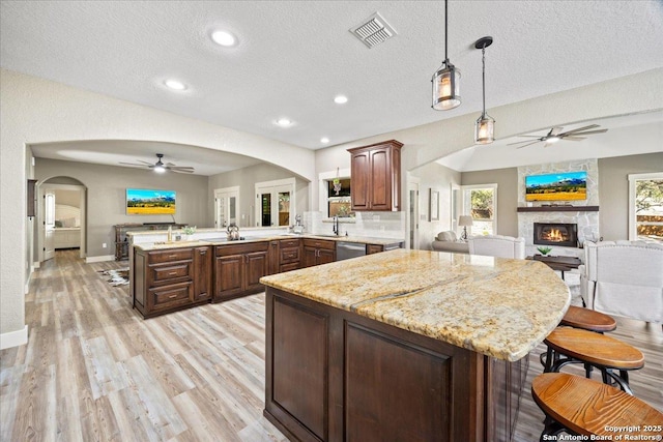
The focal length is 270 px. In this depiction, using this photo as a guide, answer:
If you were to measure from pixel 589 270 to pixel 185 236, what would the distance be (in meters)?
5.41

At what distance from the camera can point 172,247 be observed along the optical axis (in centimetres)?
339

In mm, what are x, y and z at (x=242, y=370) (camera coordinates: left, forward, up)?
(736, 2223, -1239)

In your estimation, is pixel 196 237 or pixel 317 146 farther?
pixel 317 146

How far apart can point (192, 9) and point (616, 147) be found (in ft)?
27.3

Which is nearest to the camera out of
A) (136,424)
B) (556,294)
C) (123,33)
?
(556,294)

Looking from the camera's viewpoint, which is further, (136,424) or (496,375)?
(136,424)

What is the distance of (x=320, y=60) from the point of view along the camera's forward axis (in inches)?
93.9

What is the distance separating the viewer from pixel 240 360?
2.36 m

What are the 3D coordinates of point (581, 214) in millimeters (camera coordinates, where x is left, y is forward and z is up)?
(-6068, 6488, 151)

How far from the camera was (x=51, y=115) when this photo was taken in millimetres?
2748

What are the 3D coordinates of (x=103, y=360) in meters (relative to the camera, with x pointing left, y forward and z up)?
(1.99, 2.33, -1.22)

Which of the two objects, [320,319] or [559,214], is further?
[559,214]

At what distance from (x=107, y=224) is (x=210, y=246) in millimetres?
5946

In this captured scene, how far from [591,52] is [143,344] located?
190 inches

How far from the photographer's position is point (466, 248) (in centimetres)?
559

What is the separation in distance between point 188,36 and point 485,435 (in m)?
2.91

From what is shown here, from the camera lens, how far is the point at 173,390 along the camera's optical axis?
6.42 ft

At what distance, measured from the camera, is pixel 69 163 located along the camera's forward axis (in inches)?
272

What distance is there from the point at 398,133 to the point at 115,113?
152 inches

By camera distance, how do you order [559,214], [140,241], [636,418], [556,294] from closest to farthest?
[636,418] < [556,294] < [140,241] < [559,214]

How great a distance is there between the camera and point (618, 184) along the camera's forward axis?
19.9ft

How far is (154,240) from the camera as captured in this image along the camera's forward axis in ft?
13.1
